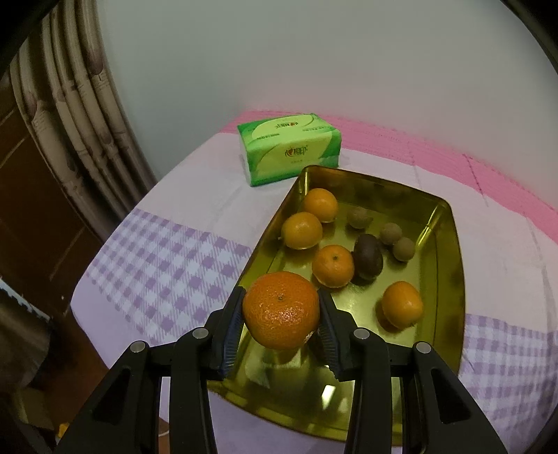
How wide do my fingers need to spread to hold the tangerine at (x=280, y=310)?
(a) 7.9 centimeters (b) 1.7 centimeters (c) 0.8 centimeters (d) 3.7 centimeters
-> (d) 3.7 centimeters
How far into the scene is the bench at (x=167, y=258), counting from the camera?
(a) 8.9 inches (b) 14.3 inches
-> (a) 8.9 inches
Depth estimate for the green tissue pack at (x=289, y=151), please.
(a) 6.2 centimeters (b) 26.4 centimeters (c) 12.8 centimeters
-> (b) 26.4 centimeters
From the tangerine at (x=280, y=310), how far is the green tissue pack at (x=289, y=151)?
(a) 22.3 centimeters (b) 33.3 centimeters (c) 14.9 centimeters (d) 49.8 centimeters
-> (a) 22.3 centimeters
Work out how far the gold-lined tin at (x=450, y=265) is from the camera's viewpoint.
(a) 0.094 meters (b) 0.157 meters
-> (b) 0.157 meters
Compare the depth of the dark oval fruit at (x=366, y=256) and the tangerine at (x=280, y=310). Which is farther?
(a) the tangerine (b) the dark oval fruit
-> (b) the dark oval fruit
